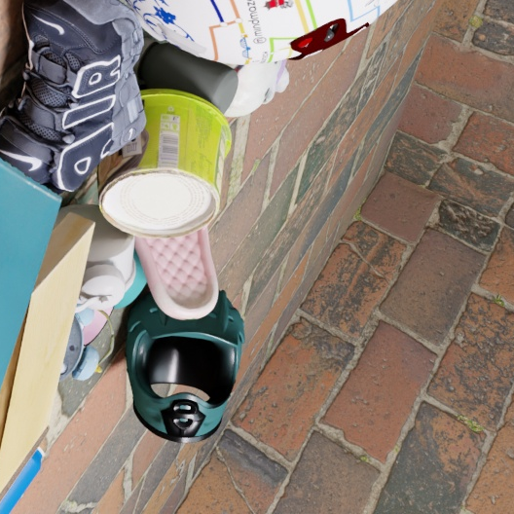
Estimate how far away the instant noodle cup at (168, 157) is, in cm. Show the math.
Opposite edges: (162, 89), (162, 238)
True span ≈ 14.9 cm
Span in the image = 238 - 89 = 149 px
Focal length ≈ 890 px
Distance = focal length · true span / span in the image = 890 · 14.9 / 149 = 89.0 cm
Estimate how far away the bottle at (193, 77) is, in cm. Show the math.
Opposite edges: (139, 62), (237, 88)
True span ≈ 10.5 cm
Span in the image = √((237 - 139)² + (88 - 62)²) = 101 px
Distance = focal length · true span / span in the image = 890 · 10.5 / 101 = 92.5 cm
